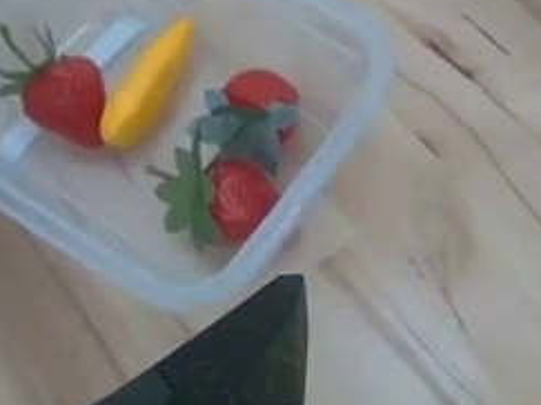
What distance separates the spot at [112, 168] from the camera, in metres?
Its depth is about 0.301 metres.
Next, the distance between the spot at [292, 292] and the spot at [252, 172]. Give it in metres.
About 0.167 metres, straight-line.
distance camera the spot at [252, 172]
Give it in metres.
0.263 metres.
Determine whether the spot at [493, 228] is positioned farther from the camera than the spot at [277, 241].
yes
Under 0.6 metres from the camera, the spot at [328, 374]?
yes
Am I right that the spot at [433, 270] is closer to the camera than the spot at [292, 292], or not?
no
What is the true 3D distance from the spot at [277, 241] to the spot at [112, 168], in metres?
roughly 0.105 metres
